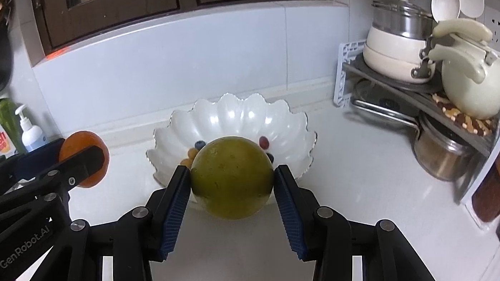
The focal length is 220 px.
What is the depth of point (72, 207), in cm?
32.2
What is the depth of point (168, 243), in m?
0.07
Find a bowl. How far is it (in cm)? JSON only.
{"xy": [229, 116], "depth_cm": 47.2}
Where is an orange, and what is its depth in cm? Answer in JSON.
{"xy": [82, 142], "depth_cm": 13.5}
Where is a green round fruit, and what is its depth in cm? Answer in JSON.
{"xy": [231, 177], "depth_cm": 10.5}
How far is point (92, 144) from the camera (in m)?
0.14
